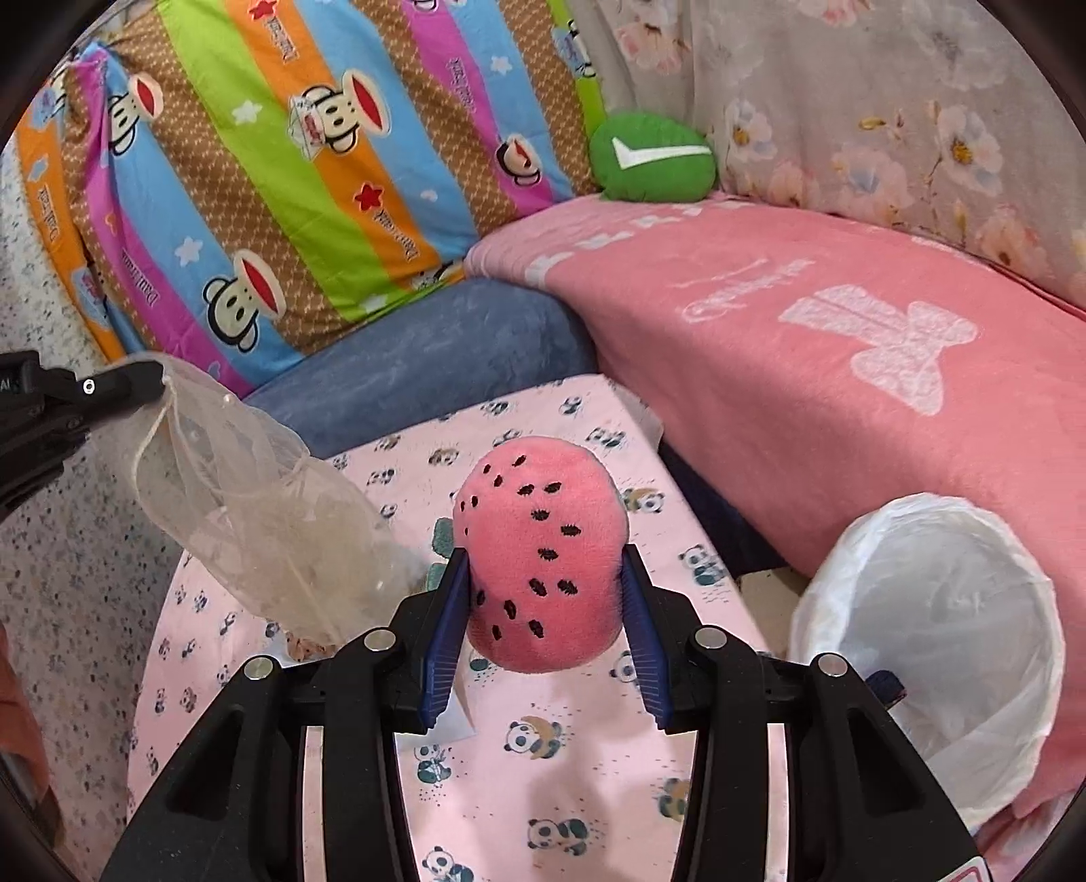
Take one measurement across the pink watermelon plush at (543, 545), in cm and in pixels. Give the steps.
Physical size ≈ 7.1 cm
Opposite edges: (527, 437), (561, 668)
Apparent size = √((561 − 527)² + (668 − 437)²) = 233 px
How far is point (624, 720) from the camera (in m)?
0.211
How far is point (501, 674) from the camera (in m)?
0.253
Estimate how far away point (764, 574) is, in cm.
48.4
